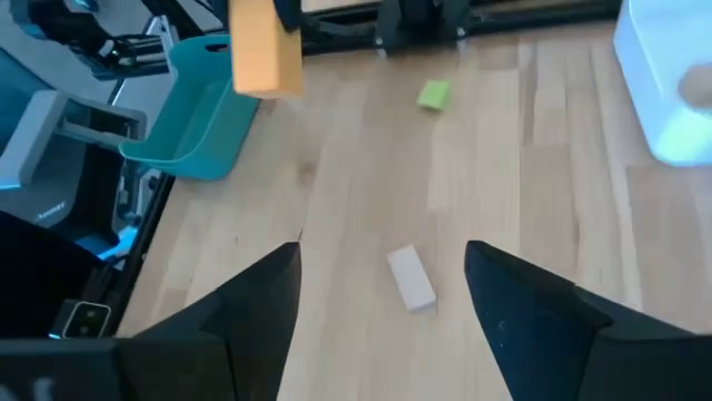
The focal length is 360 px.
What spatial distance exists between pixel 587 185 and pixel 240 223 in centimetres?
39.6

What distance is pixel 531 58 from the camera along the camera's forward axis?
1.404ft

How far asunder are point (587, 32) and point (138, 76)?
2.450 ft

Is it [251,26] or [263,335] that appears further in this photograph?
[251,26]

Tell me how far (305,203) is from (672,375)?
0.412 meters

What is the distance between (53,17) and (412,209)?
2.265ft

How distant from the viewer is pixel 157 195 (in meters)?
0.528

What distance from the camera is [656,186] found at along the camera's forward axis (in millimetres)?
329

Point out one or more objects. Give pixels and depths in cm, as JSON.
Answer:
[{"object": "orange block", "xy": [265, 50], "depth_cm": 20.6}]

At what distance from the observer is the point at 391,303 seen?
362 mm

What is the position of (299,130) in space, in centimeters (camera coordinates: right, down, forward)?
(-7.6, -9.4, 49.8)

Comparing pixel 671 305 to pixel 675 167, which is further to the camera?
pixel 675 167

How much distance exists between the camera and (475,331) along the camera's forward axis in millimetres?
328

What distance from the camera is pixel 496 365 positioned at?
0.312 metres

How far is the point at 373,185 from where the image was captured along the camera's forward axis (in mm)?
425

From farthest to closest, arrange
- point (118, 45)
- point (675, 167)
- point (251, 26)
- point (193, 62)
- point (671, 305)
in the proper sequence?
point (118, 45), point (193, 62), point (675, 167), point (671, 305), point (251, 26)

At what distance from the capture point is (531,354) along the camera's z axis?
7.5 cm

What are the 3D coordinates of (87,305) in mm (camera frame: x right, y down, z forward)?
(-326, 130, 432)
